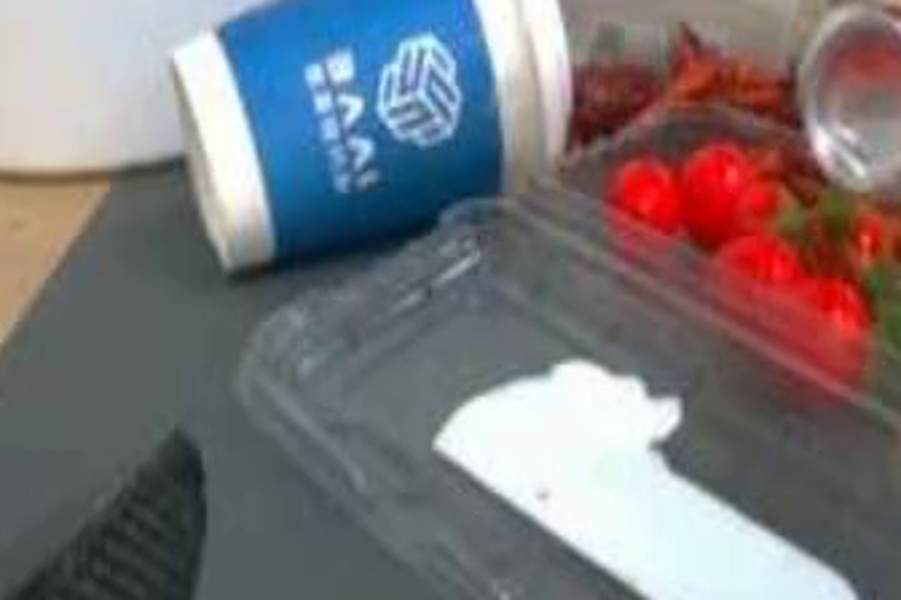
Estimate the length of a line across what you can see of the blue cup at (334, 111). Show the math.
Real size ≈ 12.2 cm
Endpoints: (193, 182), (555, 1)
Size in pixels = sqrt((555 - 193)^2 + (182 - 1)^2) = 405 px
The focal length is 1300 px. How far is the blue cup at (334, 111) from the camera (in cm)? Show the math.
Depth = focal length * real size / size in pixels = 1300 * 12.2 / 405 = 39.2 cm
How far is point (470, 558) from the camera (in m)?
0.298
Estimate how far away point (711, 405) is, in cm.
34.4
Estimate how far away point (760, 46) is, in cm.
54.6
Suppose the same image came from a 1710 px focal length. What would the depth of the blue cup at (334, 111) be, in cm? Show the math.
Depth = focal length * real size / size in pixels = 1710 * 12.2 / 405 = 51.5 cm
